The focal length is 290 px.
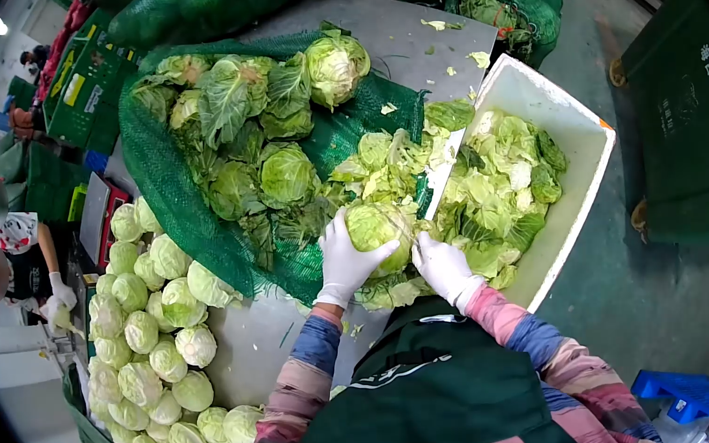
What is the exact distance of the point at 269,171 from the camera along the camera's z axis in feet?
1.838

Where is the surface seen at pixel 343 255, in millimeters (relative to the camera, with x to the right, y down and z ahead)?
(-18, 53, 448)

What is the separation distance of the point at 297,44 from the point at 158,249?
24.16 inches

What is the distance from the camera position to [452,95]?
58.7 cm

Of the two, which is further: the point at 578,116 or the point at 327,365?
the point at 578,116

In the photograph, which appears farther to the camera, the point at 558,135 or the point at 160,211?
the point at 558,135

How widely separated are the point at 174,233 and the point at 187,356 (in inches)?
13.42

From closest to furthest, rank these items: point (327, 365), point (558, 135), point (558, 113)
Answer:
point (327, 365)
point (558, 113)
point (558, 135)

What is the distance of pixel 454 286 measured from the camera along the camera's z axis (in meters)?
0.402

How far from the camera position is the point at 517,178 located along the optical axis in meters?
0.819

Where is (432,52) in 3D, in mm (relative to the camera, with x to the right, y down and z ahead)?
(183, -415, 597)

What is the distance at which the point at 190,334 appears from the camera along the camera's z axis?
24.42 inches

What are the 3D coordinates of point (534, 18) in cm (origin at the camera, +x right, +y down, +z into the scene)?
(49.4, -57.5, 53.9)

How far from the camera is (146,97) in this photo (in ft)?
1.398

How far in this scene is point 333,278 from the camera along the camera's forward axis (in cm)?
43.5

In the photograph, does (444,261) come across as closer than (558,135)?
Yes

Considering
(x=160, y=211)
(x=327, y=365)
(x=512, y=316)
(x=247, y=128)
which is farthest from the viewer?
(x=247, y=128)

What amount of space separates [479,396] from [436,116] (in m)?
0.549

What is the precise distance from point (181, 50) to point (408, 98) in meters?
0.544

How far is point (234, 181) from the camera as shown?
1.864ft

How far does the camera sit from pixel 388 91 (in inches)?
22.75

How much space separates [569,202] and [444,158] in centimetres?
46.6

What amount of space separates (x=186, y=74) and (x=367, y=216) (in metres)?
0.528
